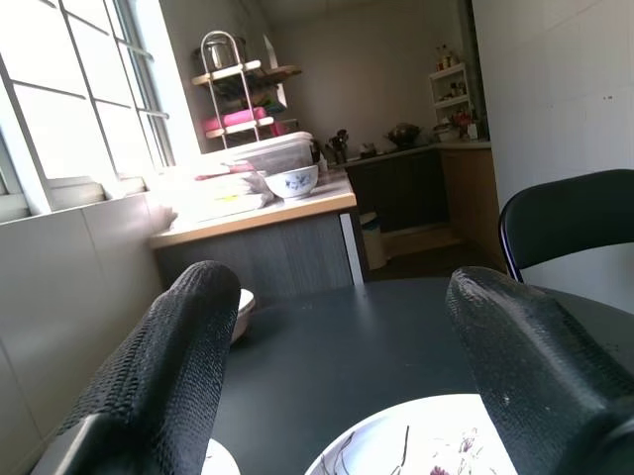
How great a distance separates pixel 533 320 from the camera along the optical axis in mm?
70

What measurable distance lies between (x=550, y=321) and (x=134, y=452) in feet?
0.224

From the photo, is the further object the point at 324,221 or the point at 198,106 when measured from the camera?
the point at 198,106

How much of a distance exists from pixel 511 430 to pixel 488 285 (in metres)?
0.028

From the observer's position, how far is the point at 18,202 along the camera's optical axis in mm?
641

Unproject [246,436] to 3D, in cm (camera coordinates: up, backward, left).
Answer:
(-19.2, -39.0, 7.0)

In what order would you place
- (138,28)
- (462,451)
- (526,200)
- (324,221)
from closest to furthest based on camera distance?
(462,451), (324,221), (526,200), (138,28)

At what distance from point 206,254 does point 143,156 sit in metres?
0.360

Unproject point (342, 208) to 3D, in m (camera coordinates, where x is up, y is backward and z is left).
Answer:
(0.057, -0.782, -0.046)

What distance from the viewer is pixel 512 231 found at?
0.903 meters

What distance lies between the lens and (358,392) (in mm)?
425

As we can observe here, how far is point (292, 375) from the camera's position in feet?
1.600

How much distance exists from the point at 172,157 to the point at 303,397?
92.4cm

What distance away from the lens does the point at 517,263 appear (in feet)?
2.900

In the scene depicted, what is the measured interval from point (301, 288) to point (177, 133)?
0.647 metres

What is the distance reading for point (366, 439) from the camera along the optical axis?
0.958 feet

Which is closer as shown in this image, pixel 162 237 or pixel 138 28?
pixel 162 237

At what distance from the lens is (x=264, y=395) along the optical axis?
459 mm

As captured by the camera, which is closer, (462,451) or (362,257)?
(462,451)

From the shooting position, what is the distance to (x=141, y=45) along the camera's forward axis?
1127 millimetres

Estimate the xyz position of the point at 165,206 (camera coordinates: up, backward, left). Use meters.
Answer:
(0.072, -0.914, 0.344)

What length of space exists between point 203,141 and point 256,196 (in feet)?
1.476

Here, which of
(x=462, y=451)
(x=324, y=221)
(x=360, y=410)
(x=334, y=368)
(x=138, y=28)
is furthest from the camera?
(x=138, y=28)
